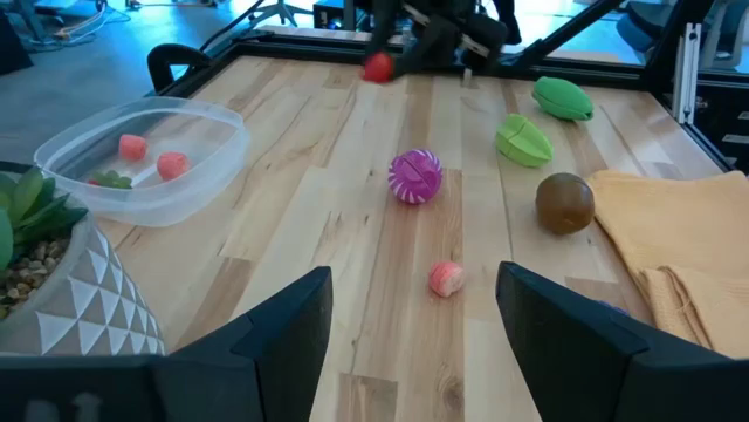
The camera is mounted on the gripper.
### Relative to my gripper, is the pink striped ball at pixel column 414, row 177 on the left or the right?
Right

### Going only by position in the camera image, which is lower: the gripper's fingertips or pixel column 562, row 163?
The gripper's fingertips

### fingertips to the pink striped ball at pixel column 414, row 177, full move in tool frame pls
Right: 24 mm, down: 36 mm and forward: 263 mm

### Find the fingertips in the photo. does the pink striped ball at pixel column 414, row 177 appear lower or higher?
Higher

